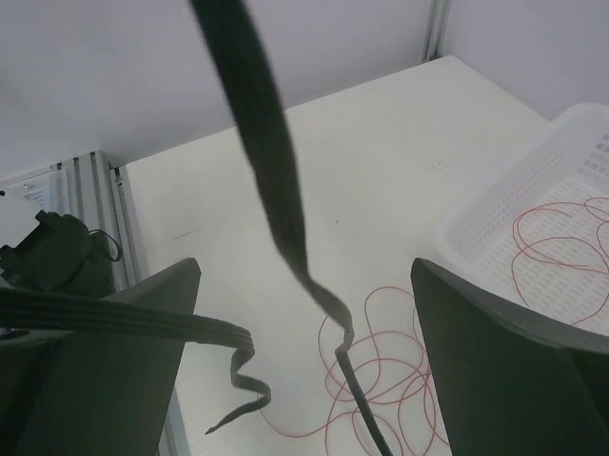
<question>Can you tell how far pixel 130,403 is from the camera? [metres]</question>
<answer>The camera is 0.095 metres from pixel 130,403.</answer>
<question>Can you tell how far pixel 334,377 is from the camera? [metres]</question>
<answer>The camera is 0.412 metres from pixel 334,377.</answer>
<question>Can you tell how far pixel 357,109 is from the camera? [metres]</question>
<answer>The camera is 0.714 metres from pixel 357,109.</answer>
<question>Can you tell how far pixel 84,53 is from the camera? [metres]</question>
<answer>The camera is 0.568 metres from pixel 84,53.</answer>
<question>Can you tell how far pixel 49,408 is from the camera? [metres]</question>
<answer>The camera is 0.065 metres from pixel 49,408.</answer>
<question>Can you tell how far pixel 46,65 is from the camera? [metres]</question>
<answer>The camera is 0.557 metres from pixel 46,65.</answer>
